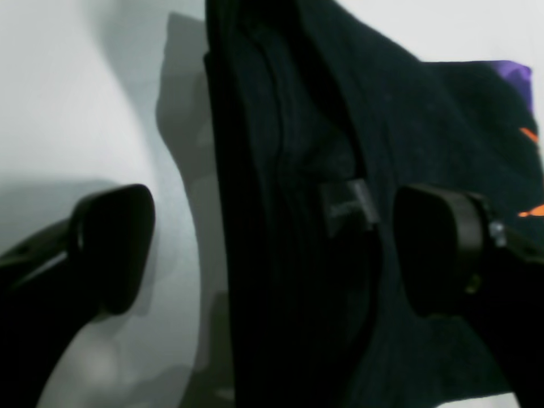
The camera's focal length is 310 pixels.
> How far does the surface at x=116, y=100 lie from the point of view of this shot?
123 mm.
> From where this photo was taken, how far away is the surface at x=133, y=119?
124 mm.
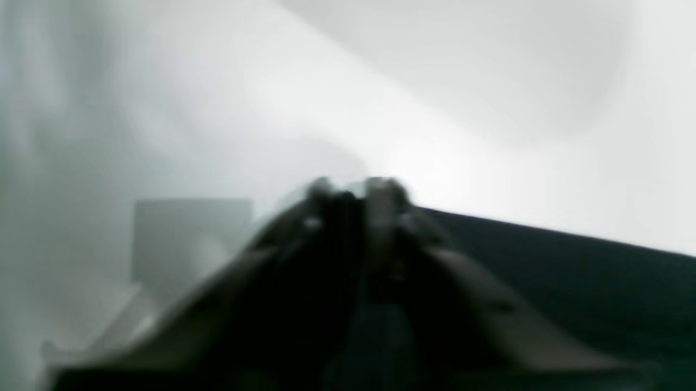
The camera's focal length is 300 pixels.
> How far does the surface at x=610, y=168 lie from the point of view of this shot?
117 mm.
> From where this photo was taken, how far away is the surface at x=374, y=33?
120 mm.
